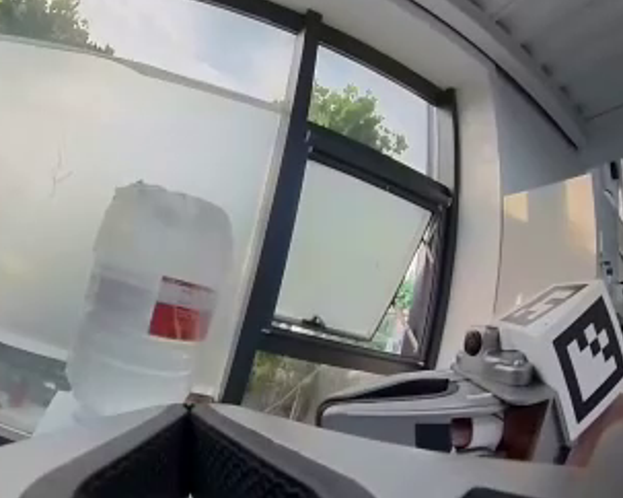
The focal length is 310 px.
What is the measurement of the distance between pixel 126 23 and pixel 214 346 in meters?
1.467

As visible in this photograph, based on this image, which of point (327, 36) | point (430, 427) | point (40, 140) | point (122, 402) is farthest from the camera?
point (327, 36)

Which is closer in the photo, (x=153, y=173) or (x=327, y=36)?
(x=153, y=173)

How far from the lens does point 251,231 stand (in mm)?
1197

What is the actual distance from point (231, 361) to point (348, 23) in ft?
5.547

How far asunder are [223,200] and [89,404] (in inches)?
35.35

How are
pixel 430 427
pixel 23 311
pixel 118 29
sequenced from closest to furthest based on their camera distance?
1. pixel 430 427
2. pixel 23 311
3. pixel 118 29

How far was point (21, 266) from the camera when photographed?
772 millimetres

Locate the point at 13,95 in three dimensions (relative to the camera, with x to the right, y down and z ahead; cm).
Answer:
(-113.5, -65.8, 78.0)

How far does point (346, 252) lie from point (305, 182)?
346 millimetres

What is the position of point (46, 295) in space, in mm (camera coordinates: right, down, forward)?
(-911, 172, 810)

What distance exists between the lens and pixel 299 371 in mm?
1377

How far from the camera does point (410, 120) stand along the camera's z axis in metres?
1.743

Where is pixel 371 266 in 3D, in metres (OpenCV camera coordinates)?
(0.267, 0.077, 1.453)

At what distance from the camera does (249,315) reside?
106.3 centimetres

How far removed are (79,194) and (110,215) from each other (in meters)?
0.677

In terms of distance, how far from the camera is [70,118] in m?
0.897

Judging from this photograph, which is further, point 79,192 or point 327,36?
point 327,36

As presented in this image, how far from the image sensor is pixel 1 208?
74.4cm

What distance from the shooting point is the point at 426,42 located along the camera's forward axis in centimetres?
152.1

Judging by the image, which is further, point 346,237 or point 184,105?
point 346,237

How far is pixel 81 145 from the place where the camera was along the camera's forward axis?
0.912m

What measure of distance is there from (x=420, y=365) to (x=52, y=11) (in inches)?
94.35
